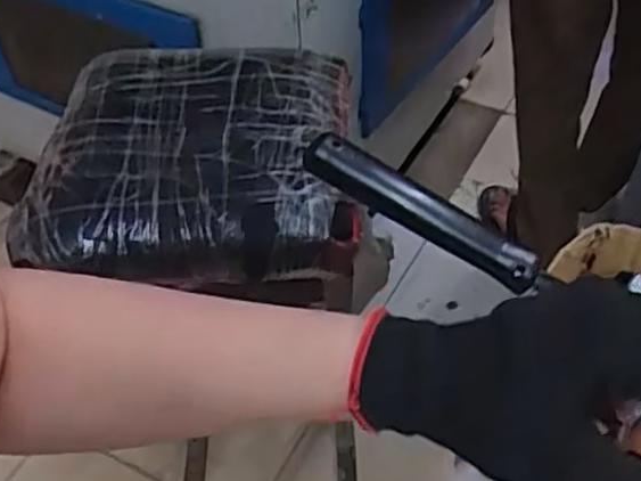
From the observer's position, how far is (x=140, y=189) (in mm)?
691

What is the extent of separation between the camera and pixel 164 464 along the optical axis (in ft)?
4.133

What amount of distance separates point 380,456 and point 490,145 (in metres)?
0.925

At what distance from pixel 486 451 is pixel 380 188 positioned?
193 millimetres

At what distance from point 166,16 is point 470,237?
0.799 meters

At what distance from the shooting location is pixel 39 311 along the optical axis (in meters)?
0.315

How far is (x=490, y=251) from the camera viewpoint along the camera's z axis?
0.422 m

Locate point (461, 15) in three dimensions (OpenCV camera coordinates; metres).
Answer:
(0.273, -0.434, 1.450)

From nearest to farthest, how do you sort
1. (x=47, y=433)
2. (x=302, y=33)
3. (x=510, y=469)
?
(x=510, y=469) → (x=47, y=433) → (x=302, y=33)

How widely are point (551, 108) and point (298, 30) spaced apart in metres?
0.564

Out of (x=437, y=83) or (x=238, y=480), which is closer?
(x=238, y=480)

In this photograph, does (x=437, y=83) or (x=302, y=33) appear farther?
(x=437, y=83)

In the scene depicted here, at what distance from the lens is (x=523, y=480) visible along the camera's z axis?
26.6 cm

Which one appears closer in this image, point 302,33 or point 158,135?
point 158,135

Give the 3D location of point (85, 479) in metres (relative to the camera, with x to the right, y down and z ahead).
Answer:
(-0.372, 0.379, 1.223)

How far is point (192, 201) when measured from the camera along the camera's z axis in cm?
68.7

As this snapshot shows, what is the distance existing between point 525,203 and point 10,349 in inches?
54.87

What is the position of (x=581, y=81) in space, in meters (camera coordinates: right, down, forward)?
(0.453, -0.276, 1.297)

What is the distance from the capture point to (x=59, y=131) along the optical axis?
73.6 cm

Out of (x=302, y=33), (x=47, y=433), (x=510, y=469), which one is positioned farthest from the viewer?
(x=302, y=33)

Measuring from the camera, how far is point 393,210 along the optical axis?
432mm

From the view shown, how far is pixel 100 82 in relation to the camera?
79.9 centimetres

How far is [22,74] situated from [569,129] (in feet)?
3.392
